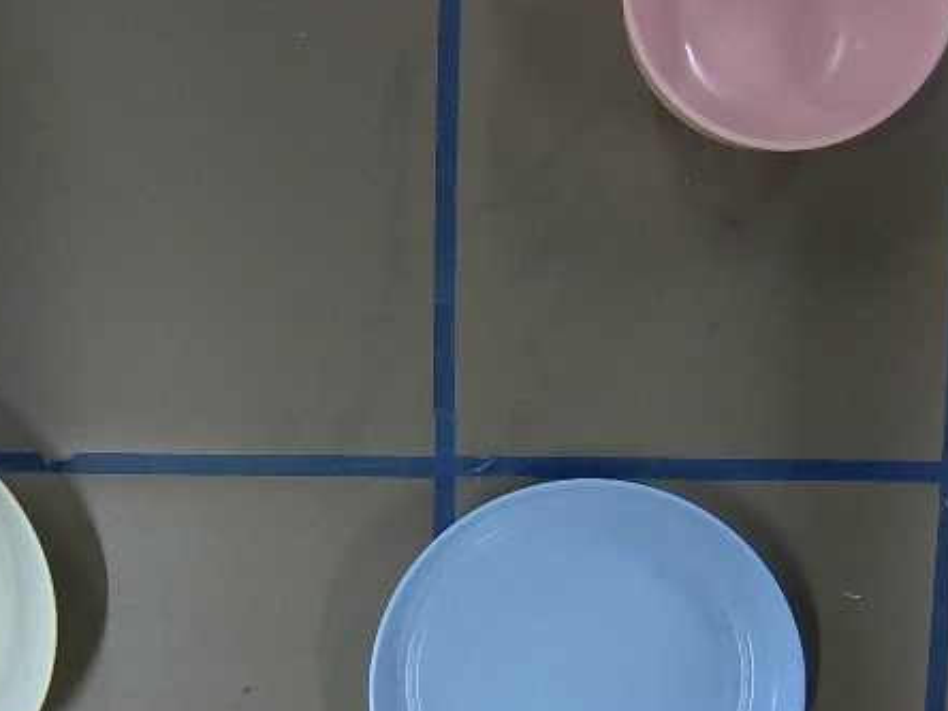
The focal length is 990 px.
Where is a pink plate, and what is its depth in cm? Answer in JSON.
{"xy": [769, 65], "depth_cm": 44.6}
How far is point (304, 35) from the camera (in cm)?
45.4
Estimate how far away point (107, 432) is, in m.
0.473
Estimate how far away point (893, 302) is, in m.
0.462
